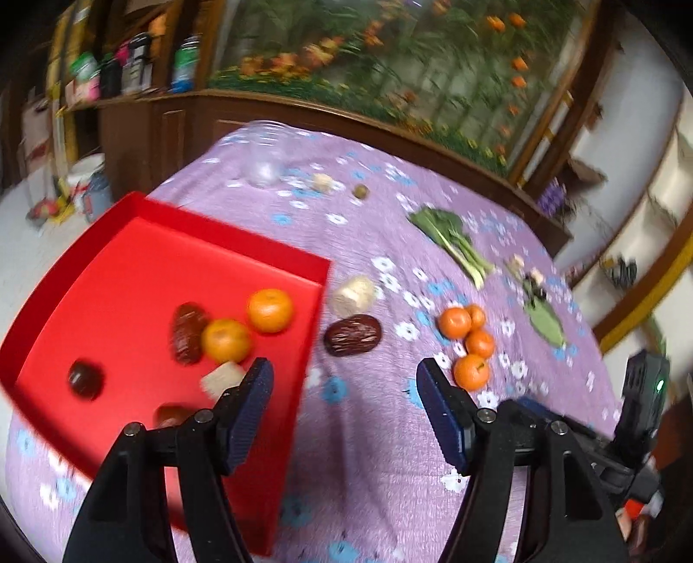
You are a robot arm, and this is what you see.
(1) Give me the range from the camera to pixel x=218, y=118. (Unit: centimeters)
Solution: I'd say 101.0 centimeters.
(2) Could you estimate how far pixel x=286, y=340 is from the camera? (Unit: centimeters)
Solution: 20.6 centimeters or so.
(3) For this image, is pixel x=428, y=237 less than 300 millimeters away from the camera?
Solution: No
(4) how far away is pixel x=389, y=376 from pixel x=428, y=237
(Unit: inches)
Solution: approx 10.2 inches
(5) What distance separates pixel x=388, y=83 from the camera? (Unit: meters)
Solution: Maybe 0.992 meters.
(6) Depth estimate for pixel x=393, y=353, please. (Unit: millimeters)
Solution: Roughly 234 millimeters.
